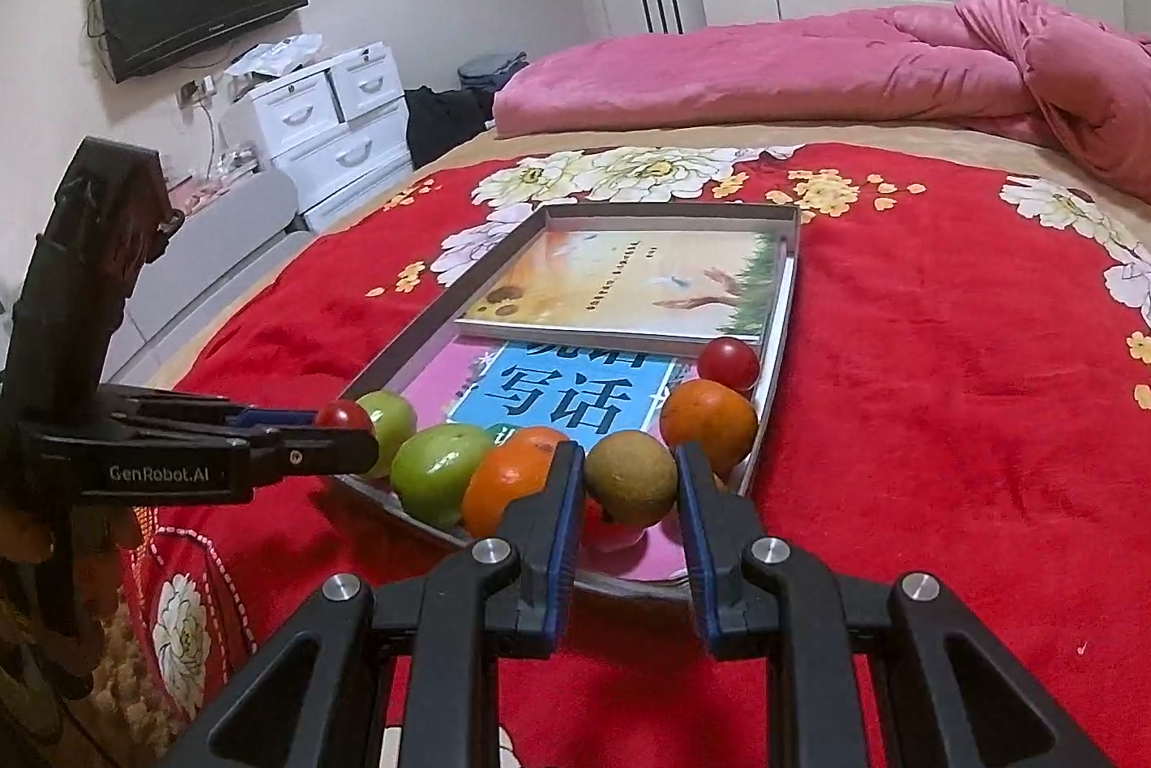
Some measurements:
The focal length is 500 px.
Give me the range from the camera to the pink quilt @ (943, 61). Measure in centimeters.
Approx. 53.8 cm
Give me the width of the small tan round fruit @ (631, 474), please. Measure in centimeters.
Approx. 2.3 cm
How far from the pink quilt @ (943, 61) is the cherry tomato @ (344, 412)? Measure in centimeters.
Approx. 78.7 cm
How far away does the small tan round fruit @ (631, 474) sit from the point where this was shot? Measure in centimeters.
Approx. 10.9 cm
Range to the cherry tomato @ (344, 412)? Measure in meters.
Approx. 0.182 m
